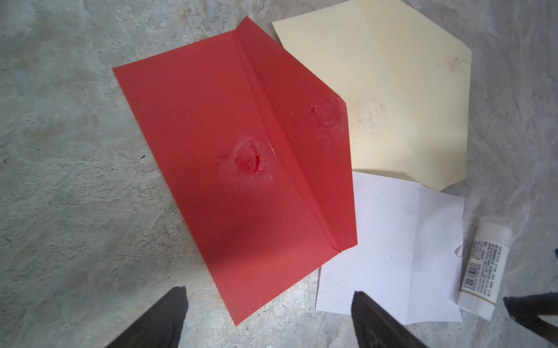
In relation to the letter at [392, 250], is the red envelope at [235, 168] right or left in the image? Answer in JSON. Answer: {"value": "left"}
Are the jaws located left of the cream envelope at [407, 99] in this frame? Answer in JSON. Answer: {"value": true}
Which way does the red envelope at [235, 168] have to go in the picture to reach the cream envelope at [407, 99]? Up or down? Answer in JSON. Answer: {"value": "up"}
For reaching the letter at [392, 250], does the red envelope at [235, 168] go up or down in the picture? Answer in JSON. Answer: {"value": "down"}
